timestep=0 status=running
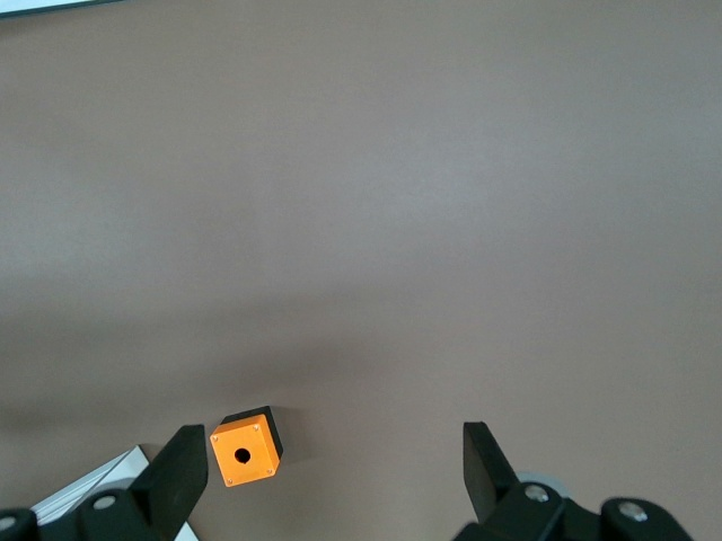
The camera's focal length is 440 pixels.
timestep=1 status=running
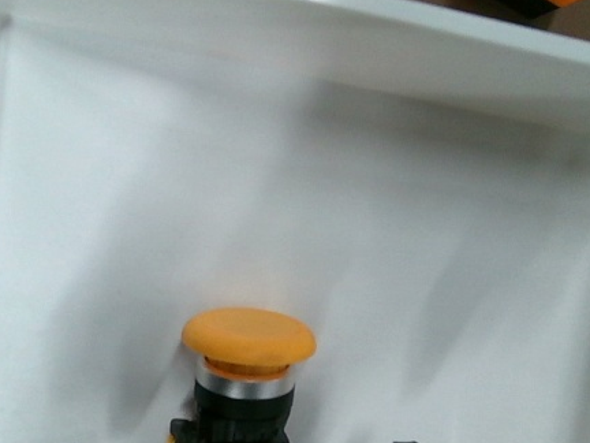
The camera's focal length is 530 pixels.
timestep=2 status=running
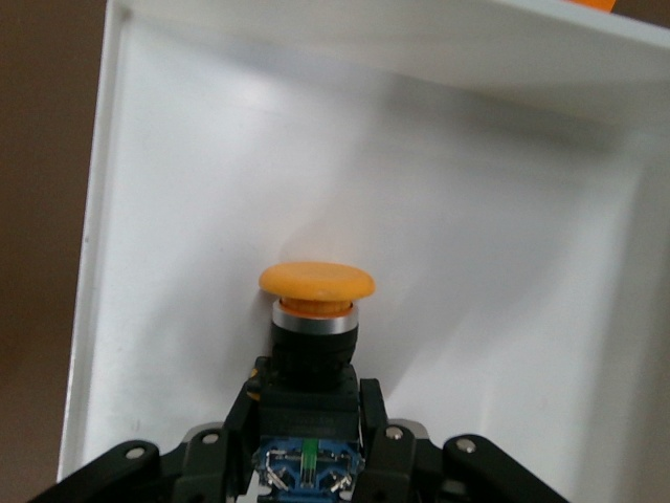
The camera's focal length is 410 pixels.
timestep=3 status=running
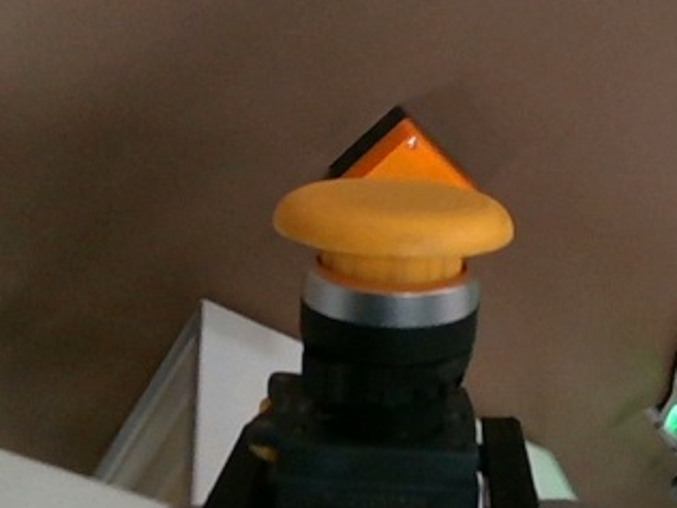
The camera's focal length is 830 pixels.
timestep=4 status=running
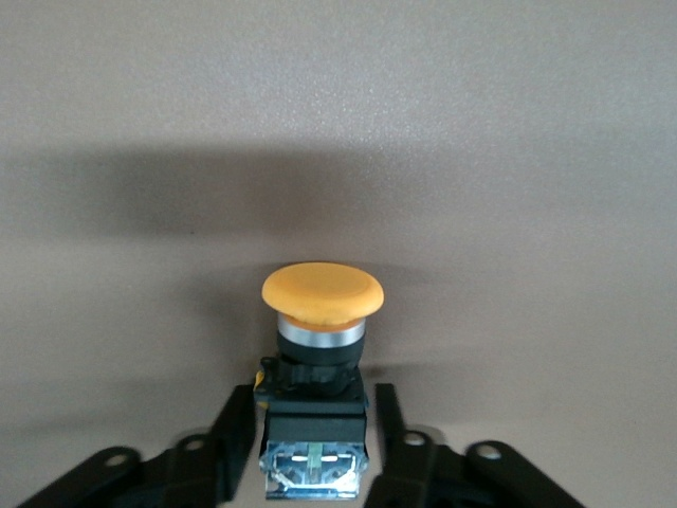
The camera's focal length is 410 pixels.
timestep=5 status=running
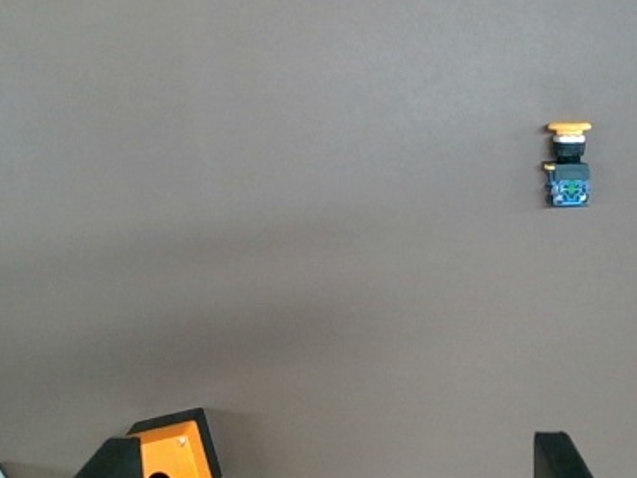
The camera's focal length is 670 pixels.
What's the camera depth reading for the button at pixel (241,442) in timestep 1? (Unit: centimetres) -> 15.2 cm
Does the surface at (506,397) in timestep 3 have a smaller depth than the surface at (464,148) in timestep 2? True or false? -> false
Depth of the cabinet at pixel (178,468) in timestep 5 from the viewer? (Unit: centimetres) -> 61.9 cm
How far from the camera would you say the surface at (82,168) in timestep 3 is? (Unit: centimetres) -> 59.7 cm
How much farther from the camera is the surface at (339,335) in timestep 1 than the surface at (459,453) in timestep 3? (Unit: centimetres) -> 3.4 cm
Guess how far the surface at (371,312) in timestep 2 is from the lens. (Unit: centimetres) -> 15.9 cm
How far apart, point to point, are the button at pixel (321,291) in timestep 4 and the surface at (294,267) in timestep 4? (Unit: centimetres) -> 1.7 cm
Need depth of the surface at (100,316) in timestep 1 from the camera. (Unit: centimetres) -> 15.8 cm
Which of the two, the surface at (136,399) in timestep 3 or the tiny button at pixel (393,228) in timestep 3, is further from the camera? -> the surface at (136,399) in timestep 3
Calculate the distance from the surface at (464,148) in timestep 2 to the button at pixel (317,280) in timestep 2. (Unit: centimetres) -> 8.2 cm
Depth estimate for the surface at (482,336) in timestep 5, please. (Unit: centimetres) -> 64.2 cm
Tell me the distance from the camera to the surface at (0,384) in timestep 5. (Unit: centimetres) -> 68.3 cm
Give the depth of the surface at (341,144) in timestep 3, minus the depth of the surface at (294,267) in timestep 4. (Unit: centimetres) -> 46.1 cm
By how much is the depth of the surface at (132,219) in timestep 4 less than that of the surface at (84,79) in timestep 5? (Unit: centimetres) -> 49.3 cm
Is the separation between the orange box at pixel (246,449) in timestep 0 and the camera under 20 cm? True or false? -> false
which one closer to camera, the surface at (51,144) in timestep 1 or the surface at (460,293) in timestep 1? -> the surface at (51,144) in timestep 1
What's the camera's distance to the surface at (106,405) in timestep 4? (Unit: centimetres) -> 15.2 cm
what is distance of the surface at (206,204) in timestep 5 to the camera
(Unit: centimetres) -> 64.0 cm
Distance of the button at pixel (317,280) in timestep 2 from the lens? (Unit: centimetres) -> 13.2 cm
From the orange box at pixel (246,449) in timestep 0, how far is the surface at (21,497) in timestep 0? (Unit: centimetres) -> 39.3 cm
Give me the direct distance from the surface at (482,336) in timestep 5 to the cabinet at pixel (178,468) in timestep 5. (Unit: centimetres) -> 30.6 cm
